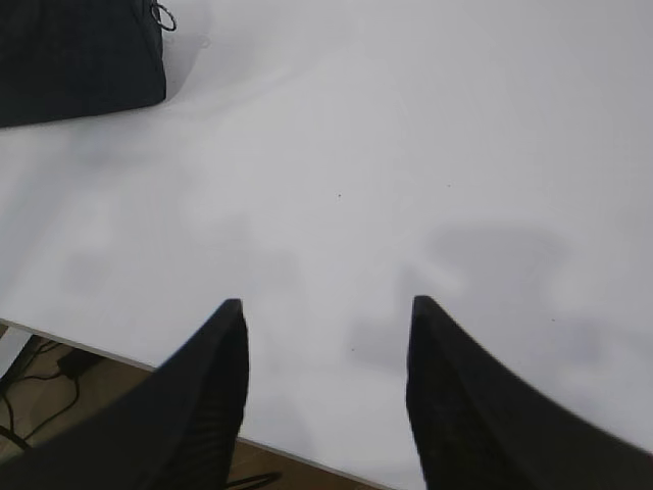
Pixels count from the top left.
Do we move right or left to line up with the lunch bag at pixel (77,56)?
left
